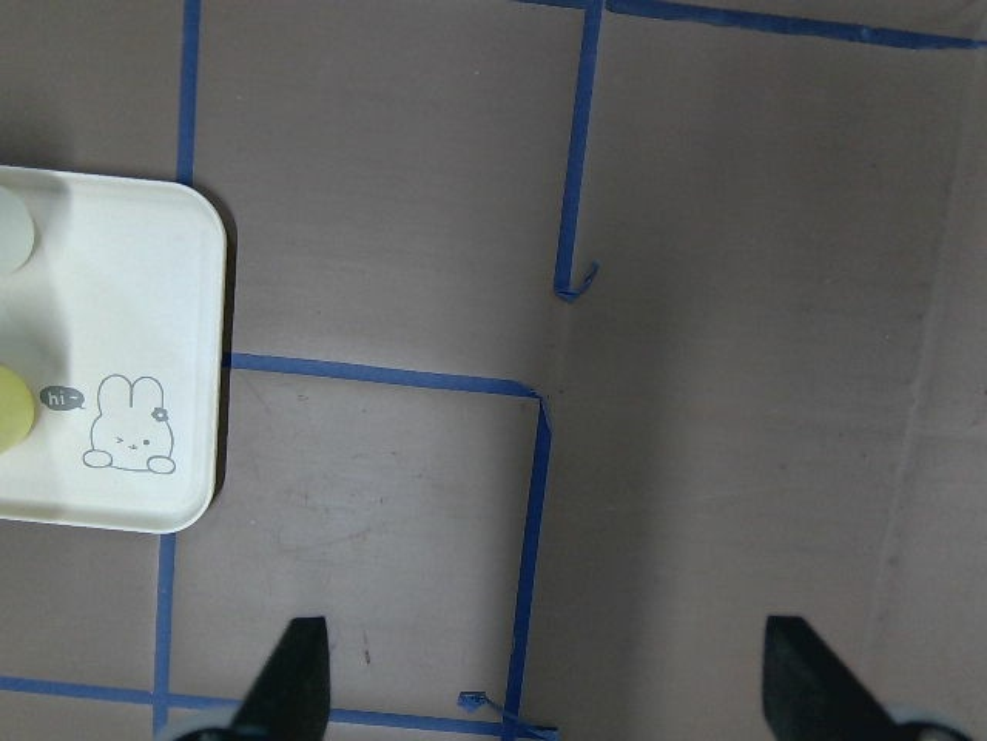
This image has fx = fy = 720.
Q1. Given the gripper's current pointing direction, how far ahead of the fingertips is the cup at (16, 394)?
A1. About 28.1 cm

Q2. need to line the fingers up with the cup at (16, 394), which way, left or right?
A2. Left

